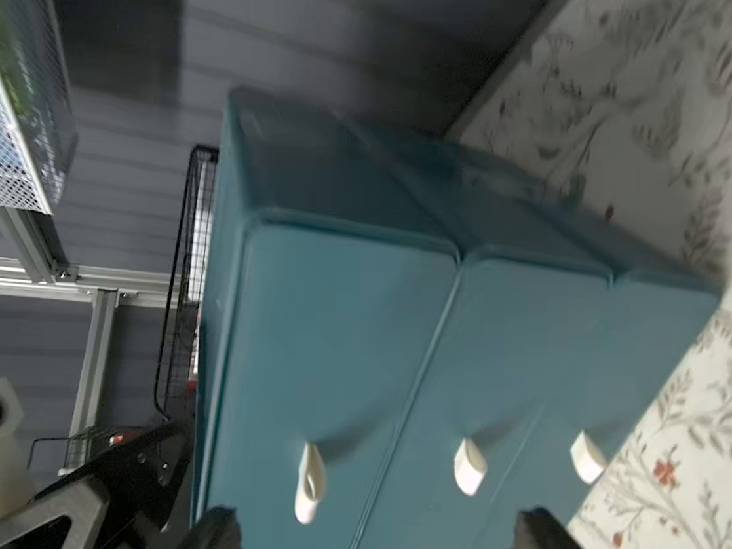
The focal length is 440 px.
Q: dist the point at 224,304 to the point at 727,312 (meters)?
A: Roughly 0.230 m
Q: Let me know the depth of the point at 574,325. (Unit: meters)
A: Roughly 0.181 m
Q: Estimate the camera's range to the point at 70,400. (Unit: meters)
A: Roughly 0.720 m
